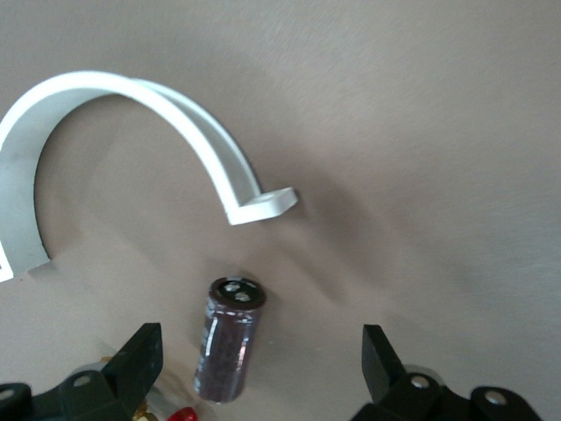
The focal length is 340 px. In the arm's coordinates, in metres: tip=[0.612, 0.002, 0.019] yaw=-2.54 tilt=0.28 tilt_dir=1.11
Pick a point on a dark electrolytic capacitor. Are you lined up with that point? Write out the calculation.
Dark electrolytic capacitor: pixel (230, 337)
Going straight down, the gripper lands at: (276, 315)
Offset right in the image: about -0.017 m
Offset up in the image: about 0.000 m
Image right, in the arm's axes = (cos(yaw), sin(yaw)) = (cos(-2.54), sin(-2.54)) = (-0.824, -0.566)
Image up, in the arm's axes = (-sin(yaw), cos(yaw)) = (0.566, -0.824)
Move = offset right * image right + offset up * image up = -0.017 * (-0.824, -0.566) + 0.000 * (0.566, -0.824) = (0.014, 0.010) m
Goal = tip + move = (0.612, 0.002) + (0.014, 0.010) = (0.626, 0.012) m
Length of the move = sqrt(0.014^2 + 0.010^2) = 0.017 m
Lined up (within 0.02 m)? 0.017 < 0.02, so yes
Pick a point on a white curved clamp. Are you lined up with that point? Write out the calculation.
White curved clamp: pixel (267, 202)
Going straight down, the gripper lands at: (276, 315)
Offset right in the image: about 0.005 m (measured in the arm's xy plane; from this camera angle, the point appears left of the landing spot)
Offset up in the image: about 0.069 m
Image right, in the arm's axes = (cos(yaw), sin(yaw)) = (cos(-2.54), sin(-2.54)) = (-0.824, -0.566)
Image up, in the arm's axes = (-sin(yaw), cos(yaw)) = (0.566, -0.824)
Move = offset right * image right + offset up * image up = 0.005 * (-0.824, -0.566) + 0.069 * (0.566, -0.824) = (0.035, -0.060) m
Goal = tip + move = (0.612, 0.002) + (0.035, -0.060) = (0.647, -0.058) m
Length of the move = sqrt(0.035^2 + (-0.060)^2) = 0.069 m
Lined up (within 0.02 m)? 0.069 >= 0.02, so no
